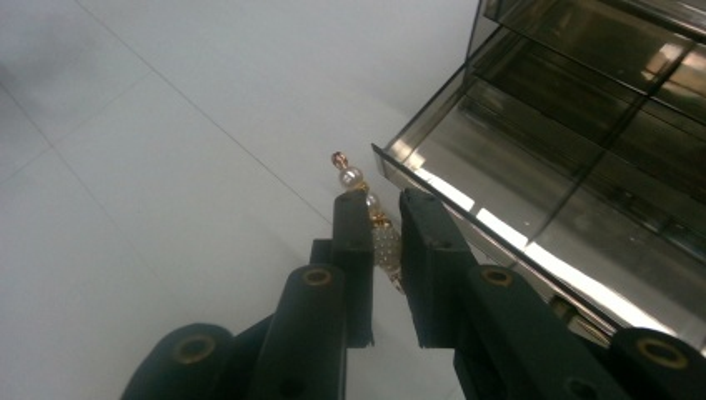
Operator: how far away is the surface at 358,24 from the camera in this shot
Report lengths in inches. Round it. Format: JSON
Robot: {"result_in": 11}
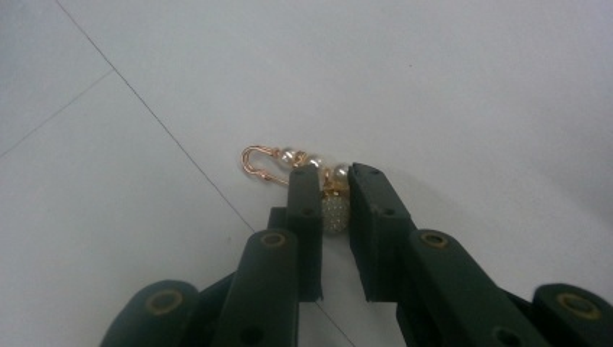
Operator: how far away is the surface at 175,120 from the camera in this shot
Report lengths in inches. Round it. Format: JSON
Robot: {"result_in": 5}
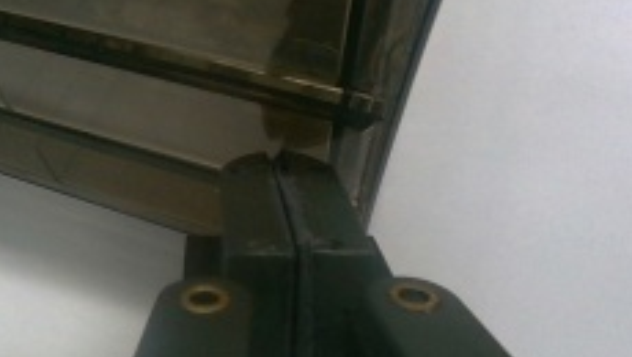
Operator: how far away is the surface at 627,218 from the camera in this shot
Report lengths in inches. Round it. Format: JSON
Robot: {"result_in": 6}
